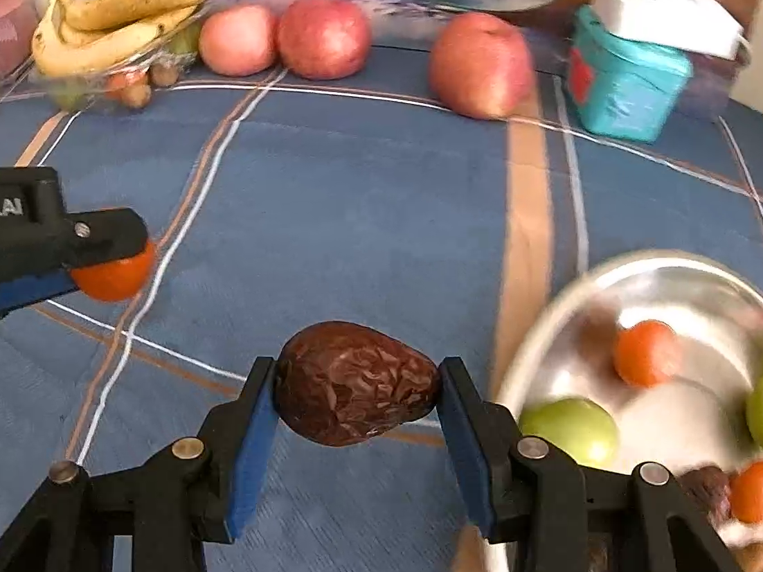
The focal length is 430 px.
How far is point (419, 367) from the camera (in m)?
0.112
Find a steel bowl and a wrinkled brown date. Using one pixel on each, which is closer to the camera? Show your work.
Steel bowl: at (689, 422), depth ~ 16.2 cm
Wrinkled brown date: at (347, 381), depth ~ 10.5 cm
Comparison: 10.5 < 16.2
Closer to the camera: wrinkled brown date
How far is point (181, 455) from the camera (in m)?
0.074
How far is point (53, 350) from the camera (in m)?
0.206
